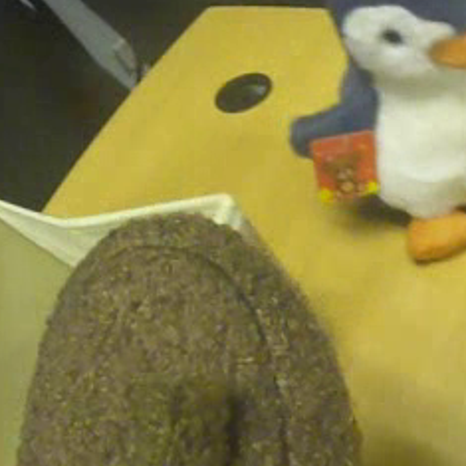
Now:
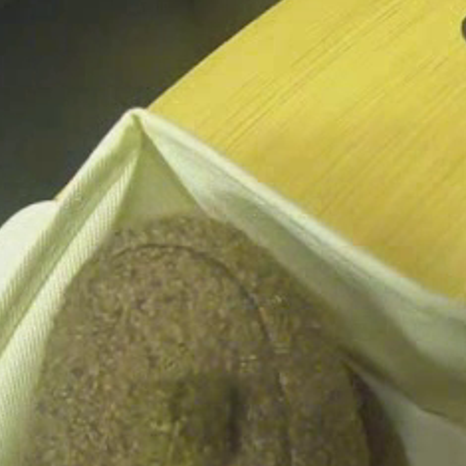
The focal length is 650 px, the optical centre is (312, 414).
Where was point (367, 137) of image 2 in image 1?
[164, 188]
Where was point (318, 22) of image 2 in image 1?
[137, 118]
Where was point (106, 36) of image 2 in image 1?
[27, 170]
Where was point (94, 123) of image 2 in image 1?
hidden
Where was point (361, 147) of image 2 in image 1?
[161, 195]
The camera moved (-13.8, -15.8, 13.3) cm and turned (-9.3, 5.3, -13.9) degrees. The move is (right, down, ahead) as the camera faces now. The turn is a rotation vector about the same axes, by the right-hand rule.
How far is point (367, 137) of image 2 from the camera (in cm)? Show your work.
Match in image 1: (164, 188)
Lens distortion: too large to triangulate
Depth ≈ 33.7 cm
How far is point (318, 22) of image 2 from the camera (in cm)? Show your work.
Match in image 1: (137, 118)
Lens distortion: too large to triangulate
Depth ≈ 36.5 cm
